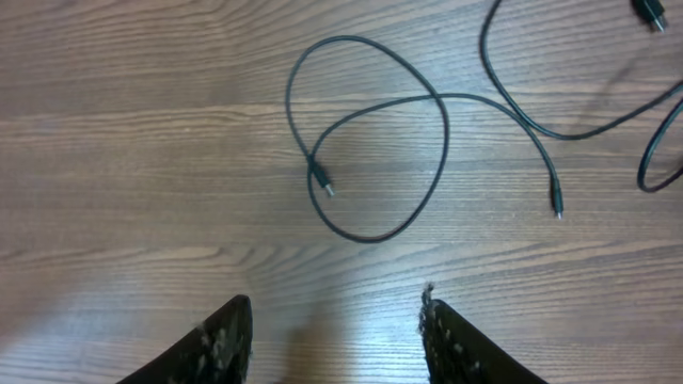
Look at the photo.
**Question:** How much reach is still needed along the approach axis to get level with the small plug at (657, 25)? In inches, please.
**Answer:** 11

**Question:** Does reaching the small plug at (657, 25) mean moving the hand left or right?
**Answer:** right

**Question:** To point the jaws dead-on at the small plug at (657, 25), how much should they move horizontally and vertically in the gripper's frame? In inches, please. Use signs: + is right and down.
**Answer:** [12, -3]

